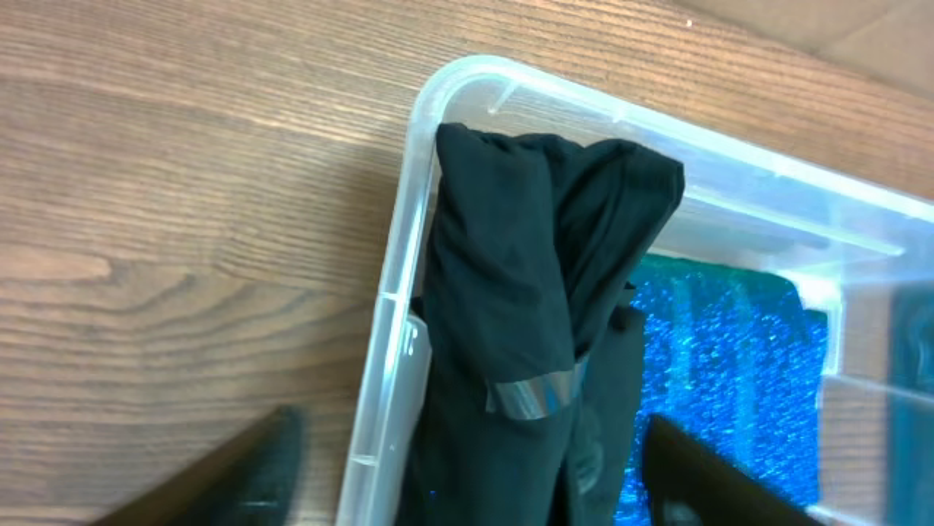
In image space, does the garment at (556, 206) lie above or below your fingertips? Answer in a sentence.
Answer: The garment at (556, 206) appears above the fingertips in the picture.
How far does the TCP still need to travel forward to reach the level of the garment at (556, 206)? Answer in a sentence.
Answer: The axial distance from the jaws to the garment at (556, 206) is 95 mm.
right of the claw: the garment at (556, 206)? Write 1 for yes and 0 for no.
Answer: 1
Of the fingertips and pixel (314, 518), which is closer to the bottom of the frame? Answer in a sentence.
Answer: Pixel (314, 518) is nearer the bottom of the frame than the fingertips.
